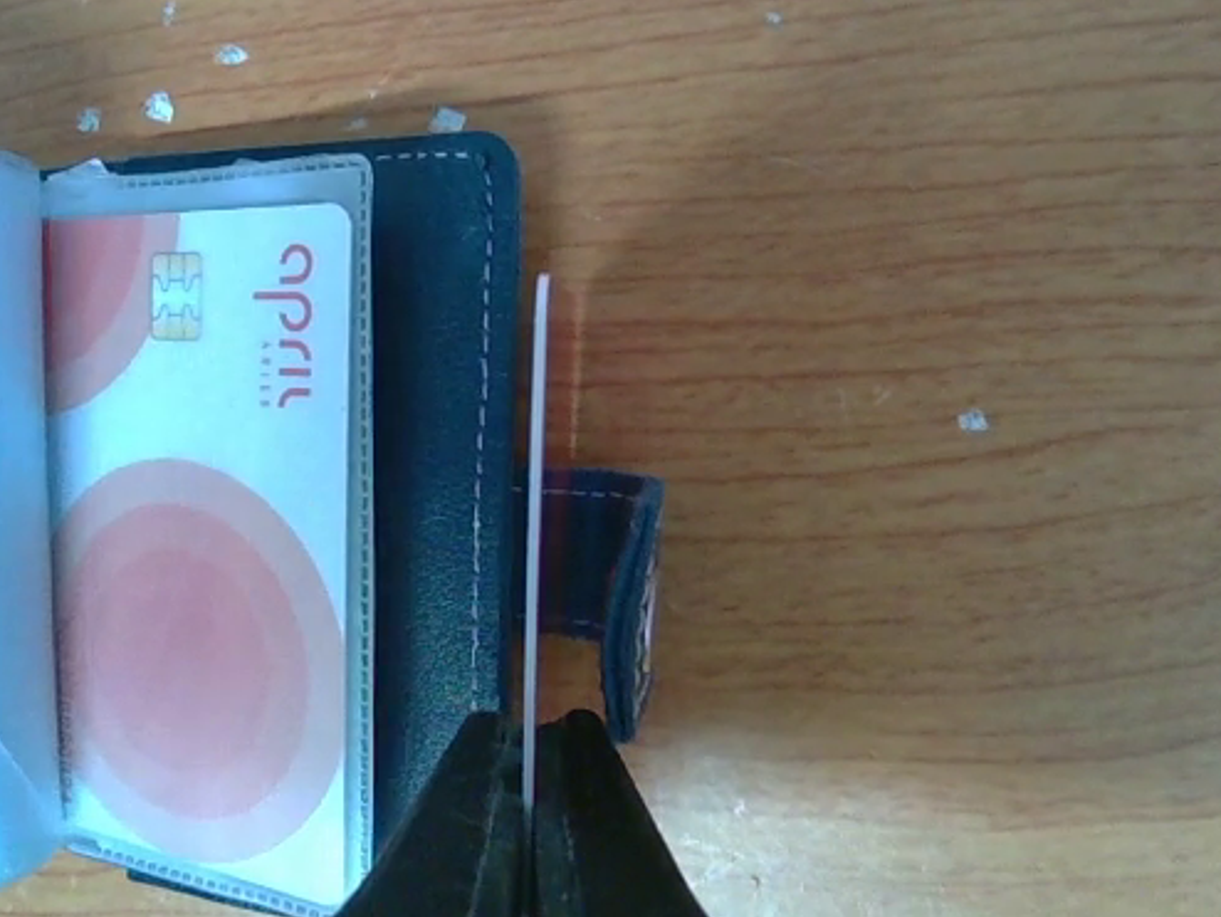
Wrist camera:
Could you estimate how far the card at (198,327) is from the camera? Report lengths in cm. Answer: about 12.2 centimetres
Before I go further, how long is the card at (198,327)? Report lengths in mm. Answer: about 87 millimetres
